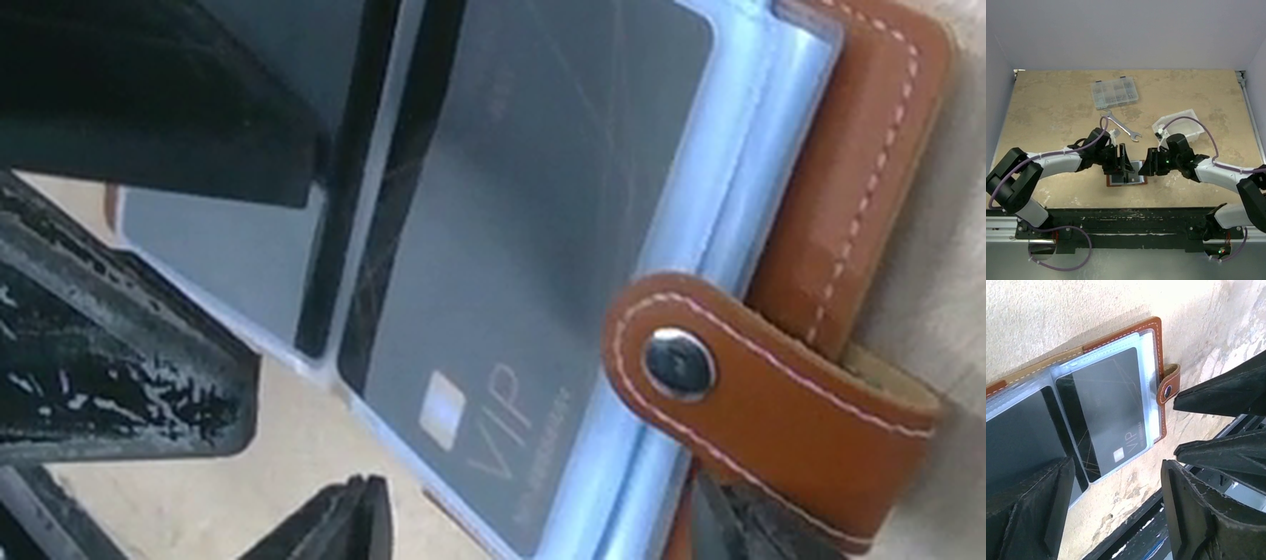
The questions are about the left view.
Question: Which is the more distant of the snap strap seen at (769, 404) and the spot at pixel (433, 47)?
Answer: Probably the spot at pixel (433, 47).

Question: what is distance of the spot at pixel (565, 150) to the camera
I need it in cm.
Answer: I'd estimate 16.9 centimeters.

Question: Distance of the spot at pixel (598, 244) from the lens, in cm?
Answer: Somewhere near 16.7 centimeters.

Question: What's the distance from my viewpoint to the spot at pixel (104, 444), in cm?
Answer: I'd say 15.5 centimeters.

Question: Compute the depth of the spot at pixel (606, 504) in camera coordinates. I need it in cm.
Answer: Depth: 17.4 centimeters.

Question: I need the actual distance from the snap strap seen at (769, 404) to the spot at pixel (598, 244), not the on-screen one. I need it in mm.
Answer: Around 34 millimeters, point to point.

